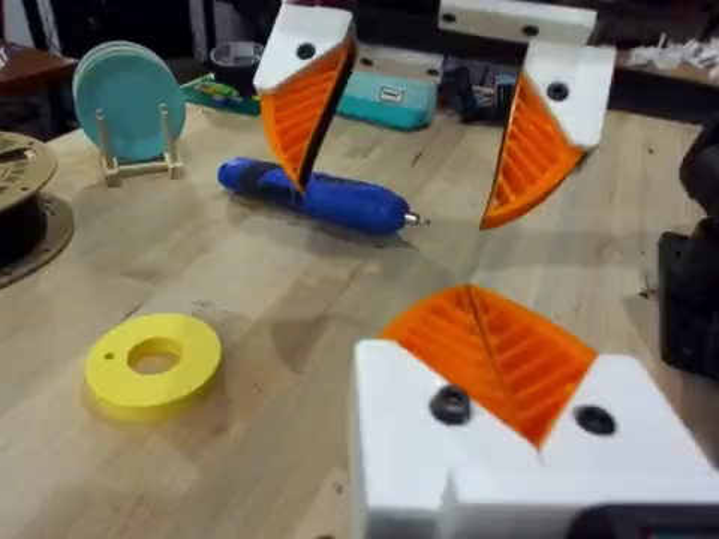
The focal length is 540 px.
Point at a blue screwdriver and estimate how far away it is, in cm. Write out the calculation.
Location: (357, 204)
Endpoints: (219, 168), (426, 223)
Span in the image = √((426 - 219)² + (223 - 168)²) = 214 px
Real span ≈ 22.3 cm
Distance = focal length × real span / span in the image = 540 × 22.3 / 214 = 56.3 cm
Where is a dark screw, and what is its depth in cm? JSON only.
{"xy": [447, 413], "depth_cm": 10.8}
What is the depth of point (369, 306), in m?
0.45
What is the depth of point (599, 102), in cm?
25.5
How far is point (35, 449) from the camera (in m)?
0.33
